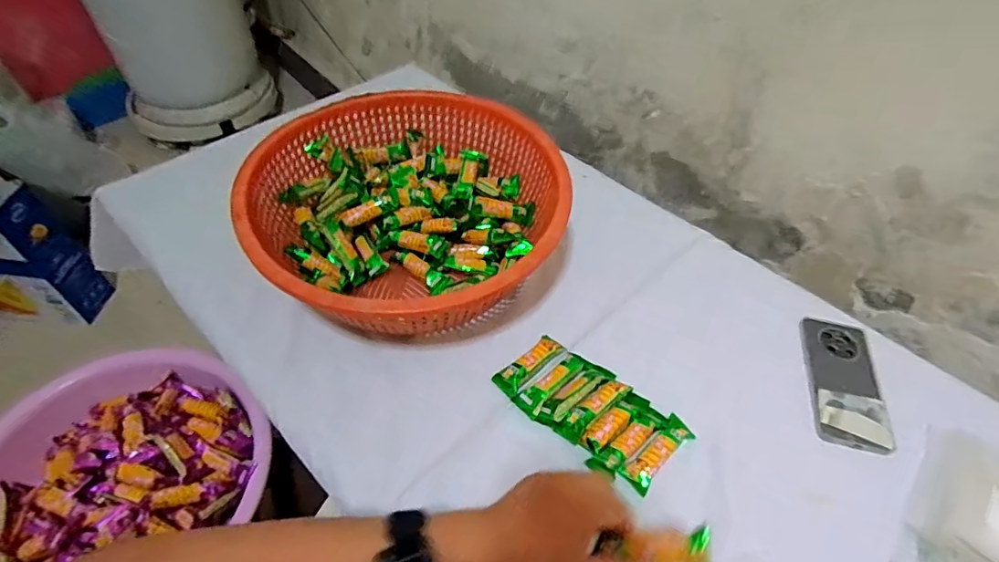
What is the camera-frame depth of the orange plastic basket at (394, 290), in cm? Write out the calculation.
Opposite edges: (229, 209), (571, 209)
Actual span parallel to the image plane ≈ 41.8 cm
Apparent span = 571 - 229 = 342 px
Focal length ≈ 510 px
Depth = focal length * actual span / apparent span = 510 * 41.8 / 342 = 62.3 cm
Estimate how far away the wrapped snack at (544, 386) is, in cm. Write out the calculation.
Opposite edges: (576, 355), (522, 410)
Actual span parallel to the image plane ≈ 8.3 cm
Apparent span = sqrt((576 - 522)^2 + (410 - 355)^2) = 77 px
Depth = focal length * actual span / apparent span = 510 * 8.3 / 77 = 55.0 cm
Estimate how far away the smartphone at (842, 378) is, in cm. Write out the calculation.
Opposite edges: (828, 321), (860, 450)
Actual span parallel to the image plane ≈ 14.8 cm
Apparent span = sqrt((860 - 828)^2 + (450 - 321)^2) = 133 px
Depth = focal length * actual span / apparent span = 510 * 14.8 / 133 = 56.8 cm
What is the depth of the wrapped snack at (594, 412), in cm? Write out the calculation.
Opposite edges: (563, 437), (620, 382)
Actual span parallel to the image plane ≈ 8.1 cm
Apparent span = sqrt((620 - 563)^2 + (437 - 382)^2) = 79 px
Depth = focal length * actual span / apparent span = 510 * 8.1 / 79 = 52.3 cm
